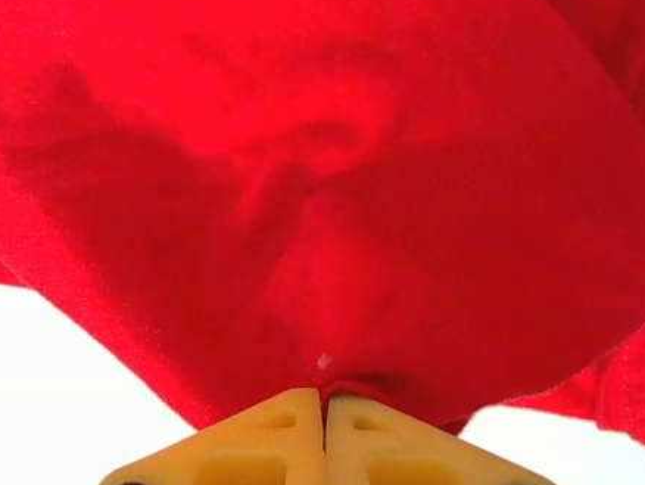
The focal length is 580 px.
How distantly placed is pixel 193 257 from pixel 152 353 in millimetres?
29

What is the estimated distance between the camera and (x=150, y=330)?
0.159 meters

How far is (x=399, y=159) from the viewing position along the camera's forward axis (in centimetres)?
13.8

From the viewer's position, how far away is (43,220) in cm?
15.4

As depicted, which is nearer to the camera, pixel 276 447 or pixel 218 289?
pixel 276 447

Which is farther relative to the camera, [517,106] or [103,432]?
[103,432]

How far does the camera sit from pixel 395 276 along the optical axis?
13.7cm

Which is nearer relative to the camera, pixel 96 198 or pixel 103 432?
pixel 96 198

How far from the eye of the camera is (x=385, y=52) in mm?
133

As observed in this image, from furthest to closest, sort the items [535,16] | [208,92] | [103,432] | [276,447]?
[103,432]
[208,92]
[535,16]
[276,447]

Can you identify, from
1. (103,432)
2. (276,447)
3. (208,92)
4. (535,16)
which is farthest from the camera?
(103,432)

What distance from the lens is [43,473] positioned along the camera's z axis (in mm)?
224

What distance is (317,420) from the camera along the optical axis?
0.265 feet

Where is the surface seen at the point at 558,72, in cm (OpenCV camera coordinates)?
(5.3, -3.8, 12.7)

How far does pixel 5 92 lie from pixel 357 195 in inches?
3.89

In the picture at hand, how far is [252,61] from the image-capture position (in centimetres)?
14.2

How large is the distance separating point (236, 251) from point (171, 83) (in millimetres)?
47

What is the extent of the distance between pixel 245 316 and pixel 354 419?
81 mm

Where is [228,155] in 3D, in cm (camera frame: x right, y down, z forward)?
(-2.4, -2.3, 15.1)

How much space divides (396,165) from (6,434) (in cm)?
18.5

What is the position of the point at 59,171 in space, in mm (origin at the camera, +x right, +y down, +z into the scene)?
(-70, -19, 153)

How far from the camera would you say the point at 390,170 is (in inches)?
5.45
